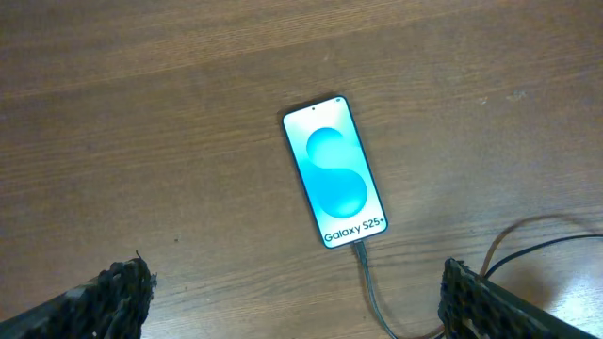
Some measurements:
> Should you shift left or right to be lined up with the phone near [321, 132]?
right
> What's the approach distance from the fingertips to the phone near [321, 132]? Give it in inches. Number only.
9.9
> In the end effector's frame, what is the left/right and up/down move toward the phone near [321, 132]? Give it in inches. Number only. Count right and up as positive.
(0.8, -1.5)
